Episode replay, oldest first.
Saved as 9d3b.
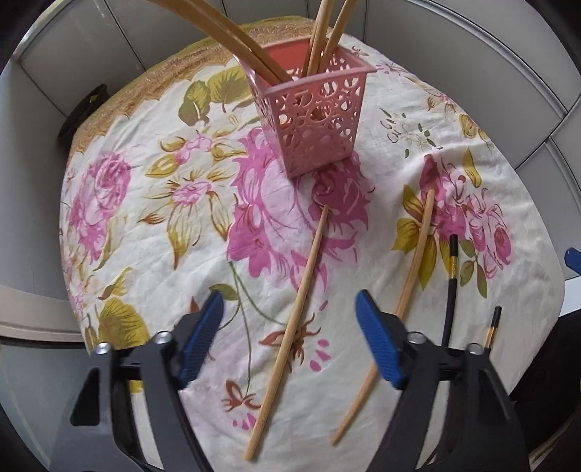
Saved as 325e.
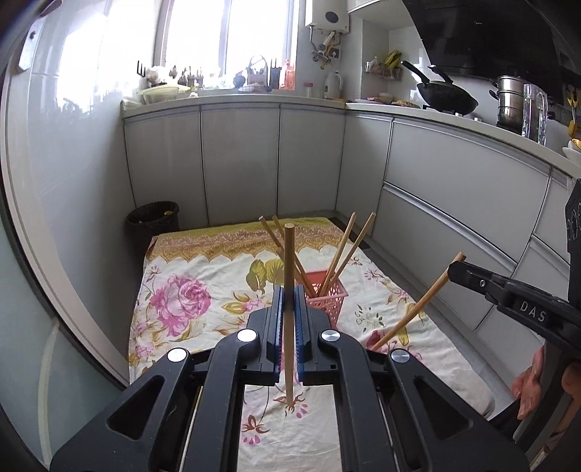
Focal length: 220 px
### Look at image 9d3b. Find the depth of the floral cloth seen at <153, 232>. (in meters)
0.198m

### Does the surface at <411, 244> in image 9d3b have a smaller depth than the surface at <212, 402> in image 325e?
no

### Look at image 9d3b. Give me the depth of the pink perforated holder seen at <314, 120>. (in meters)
0.142m

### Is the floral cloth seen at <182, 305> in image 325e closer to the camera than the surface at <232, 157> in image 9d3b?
no

